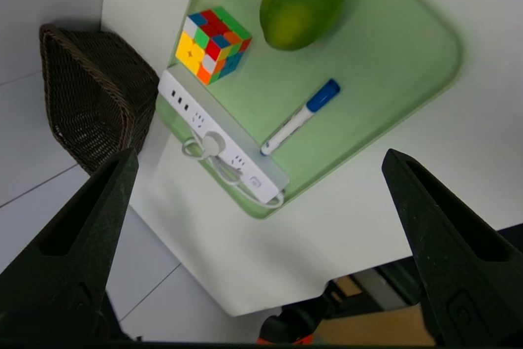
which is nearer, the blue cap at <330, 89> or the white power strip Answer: The blue cap
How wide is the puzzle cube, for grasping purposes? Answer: 8.3 cm
